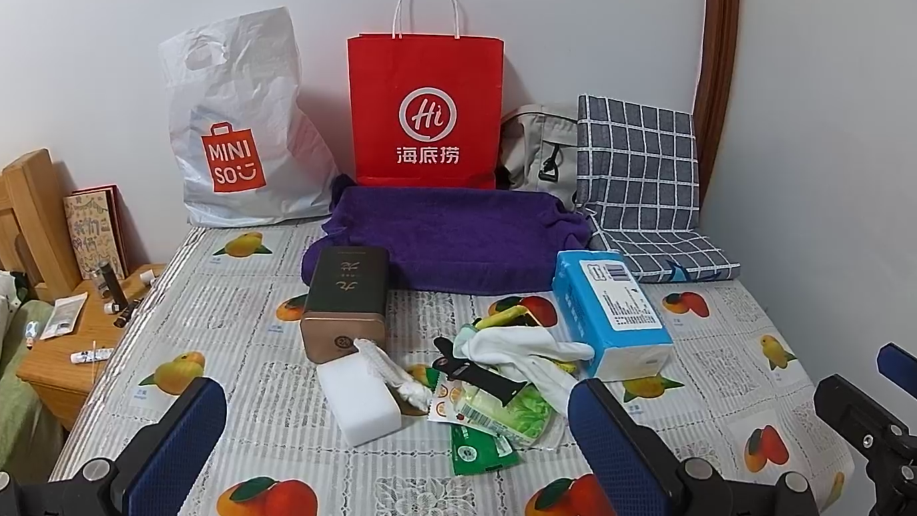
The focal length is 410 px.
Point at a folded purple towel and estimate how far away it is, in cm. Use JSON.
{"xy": [446, 235], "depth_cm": 58.4}
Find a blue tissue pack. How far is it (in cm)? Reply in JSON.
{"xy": [613, 322], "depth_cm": 36.0}
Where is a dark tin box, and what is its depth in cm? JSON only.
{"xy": [347, 312], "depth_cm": 37.0}
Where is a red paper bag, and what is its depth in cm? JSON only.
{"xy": [426, 108], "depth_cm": 56.8}
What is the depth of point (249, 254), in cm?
55.1
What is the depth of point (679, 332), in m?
0.417
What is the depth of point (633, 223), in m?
0.589
